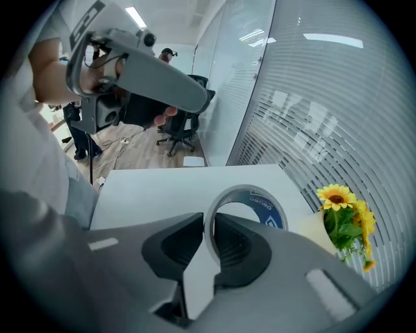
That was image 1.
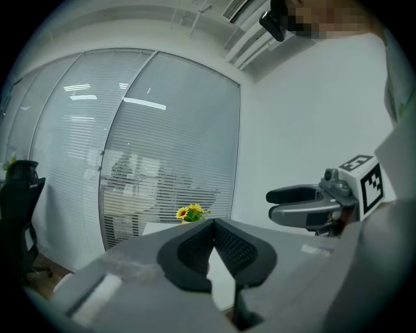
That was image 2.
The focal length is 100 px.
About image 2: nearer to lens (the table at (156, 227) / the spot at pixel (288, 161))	The table at (156, 227)
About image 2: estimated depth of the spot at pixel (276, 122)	79.0 centimetres
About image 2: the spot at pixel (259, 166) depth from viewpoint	79.5 centimetres
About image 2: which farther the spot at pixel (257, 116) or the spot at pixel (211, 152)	The spot at pixel (257, 116)
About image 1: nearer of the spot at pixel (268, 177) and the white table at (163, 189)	The white table at (163, 189)
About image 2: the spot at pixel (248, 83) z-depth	104.2 centimetres
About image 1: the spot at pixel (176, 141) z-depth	155.5 centimetres
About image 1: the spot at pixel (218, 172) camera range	27.4 centimetres
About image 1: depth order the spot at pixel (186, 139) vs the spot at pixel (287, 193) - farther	The spot at pixel (186, 139)
